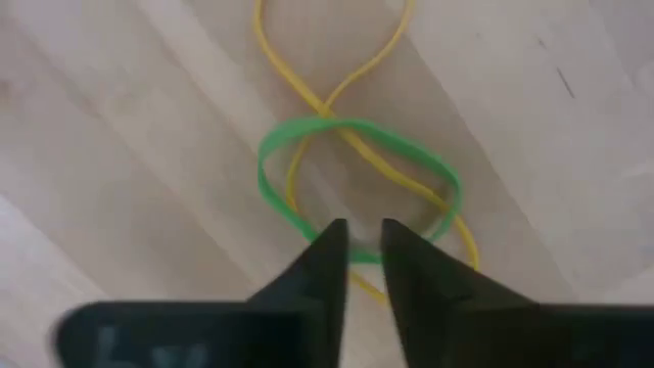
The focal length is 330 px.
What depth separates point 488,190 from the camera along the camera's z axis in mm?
108

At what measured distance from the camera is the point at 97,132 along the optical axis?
10.6 centimetres

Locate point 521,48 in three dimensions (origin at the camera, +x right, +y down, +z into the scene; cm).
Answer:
(5.7, -3.9, 9.6)

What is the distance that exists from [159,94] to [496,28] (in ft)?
0.336

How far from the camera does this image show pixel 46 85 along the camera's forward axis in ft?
0.338

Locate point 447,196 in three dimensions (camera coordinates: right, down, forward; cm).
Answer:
(4.0, 0.4, 10.9)

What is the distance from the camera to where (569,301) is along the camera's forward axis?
118 mm

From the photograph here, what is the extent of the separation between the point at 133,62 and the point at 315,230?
77 mm

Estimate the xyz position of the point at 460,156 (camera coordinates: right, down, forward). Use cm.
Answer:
(4.3, -0.8, 10.5)

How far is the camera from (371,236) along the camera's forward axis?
0.372 ft

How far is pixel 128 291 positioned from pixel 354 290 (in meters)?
0.084

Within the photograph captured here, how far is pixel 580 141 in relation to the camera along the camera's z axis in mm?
103

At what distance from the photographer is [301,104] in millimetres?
102

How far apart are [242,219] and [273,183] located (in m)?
0.017

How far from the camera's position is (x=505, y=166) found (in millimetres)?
106

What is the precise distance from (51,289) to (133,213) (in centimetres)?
4.8

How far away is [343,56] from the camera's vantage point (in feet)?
0.322
